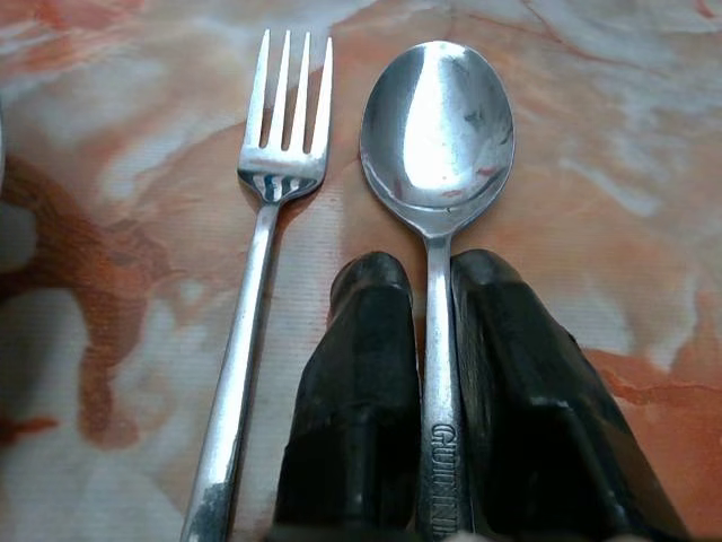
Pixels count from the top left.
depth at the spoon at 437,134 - 12.6 centimeters
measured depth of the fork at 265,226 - 11.0 centimeters
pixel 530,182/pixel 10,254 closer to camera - Pixel 10,254
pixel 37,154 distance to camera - 12.0 centimeters
